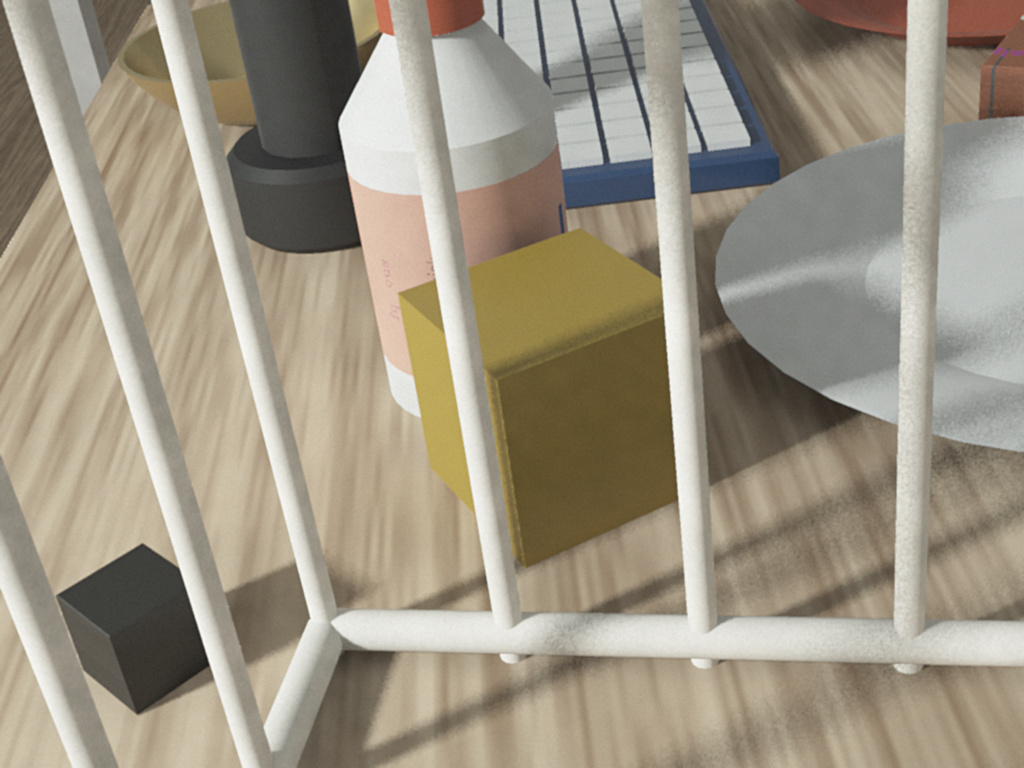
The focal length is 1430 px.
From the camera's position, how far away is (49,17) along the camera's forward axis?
0.722ft

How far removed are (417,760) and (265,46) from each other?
0.296 m

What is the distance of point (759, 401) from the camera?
425 millimetres

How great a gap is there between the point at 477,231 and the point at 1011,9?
39.1 centimetres

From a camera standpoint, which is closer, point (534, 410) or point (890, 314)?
point (534, 410)

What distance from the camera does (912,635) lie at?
31.7 centimetres

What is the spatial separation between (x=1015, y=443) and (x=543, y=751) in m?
0.149

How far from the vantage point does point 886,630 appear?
320mm

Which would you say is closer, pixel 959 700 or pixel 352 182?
pixel 959 700

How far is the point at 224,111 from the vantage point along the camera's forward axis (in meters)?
0.651

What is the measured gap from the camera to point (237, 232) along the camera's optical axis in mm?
292

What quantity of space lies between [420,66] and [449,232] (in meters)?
0.034

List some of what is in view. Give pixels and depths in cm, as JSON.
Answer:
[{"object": "block", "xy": [556, 390], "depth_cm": 35.2}]

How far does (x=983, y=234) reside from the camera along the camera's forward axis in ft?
1.599

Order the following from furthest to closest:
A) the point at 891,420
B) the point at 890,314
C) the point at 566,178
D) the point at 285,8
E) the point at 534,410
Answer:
the point at 566,178 > the point at 285,8 > the point at 890,314 > the point at 891,420 > the point at 534,410

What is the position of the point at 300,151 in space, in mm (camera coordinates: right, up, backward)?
(-80, 88, -540)

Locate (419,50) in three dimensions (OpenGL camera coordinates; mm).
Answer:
(-17, 61, -263)

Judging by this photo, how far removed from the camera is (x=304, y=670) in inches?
13.06
